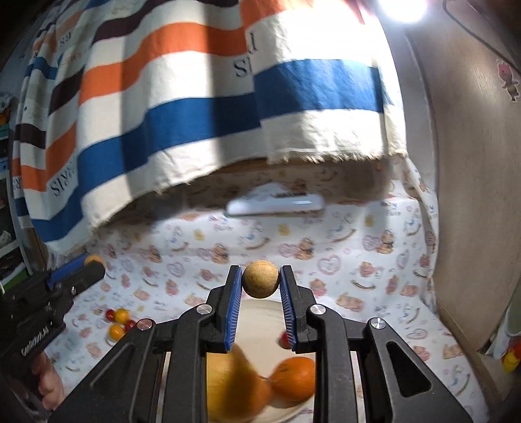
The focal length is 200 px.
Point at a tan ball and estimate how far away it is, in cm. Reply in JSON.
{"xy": [261, 275], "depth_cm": 11.1}
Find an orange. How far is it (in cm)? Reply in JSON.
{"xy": [292, 379], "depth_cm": 13.1}
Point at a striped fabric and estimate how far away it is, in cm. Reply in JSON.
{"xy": [140, 97], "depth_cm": 20.9}
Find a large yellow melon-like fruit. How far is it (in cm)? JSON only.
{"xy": [225, 388], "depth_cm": 9.8}
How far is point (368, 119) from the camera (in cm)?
17.8
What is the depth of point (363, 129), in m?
0.181
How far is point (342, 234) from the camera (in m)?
0.280
